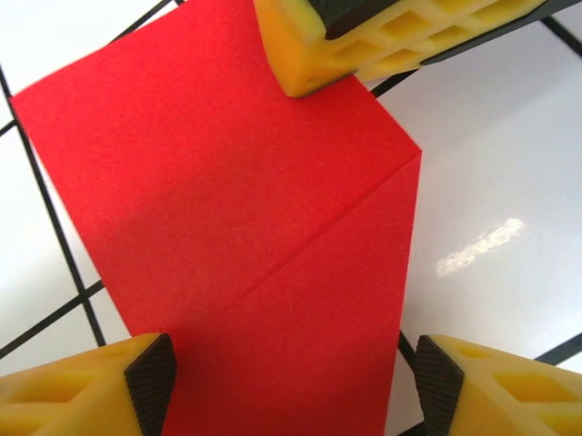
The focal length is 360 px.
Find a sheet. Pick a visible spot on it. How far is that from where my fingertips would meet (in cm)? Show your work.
Where the fingertips would meet: at (294, 350), depth ~ 9.4 cm
Sheet: at (227, 209), depth ~ 10.3 cm
Forward = object depth - fingertip depth = 10.3 - 9.4 = 0.9 cm
Right of the fingertips ~ -1.9 cm
Down from the fingertips ~ -3.7 cm
Distance = sqrt(forward**2 + right**2 + down**2) = sqrt(0.9**2 + (-1.9)**2 + (-3.7)**2) = 4.3 cm
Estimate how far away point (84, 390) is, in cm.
6.3
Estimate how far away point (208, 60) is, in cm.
11.3
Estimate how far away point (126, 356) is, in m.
0.08
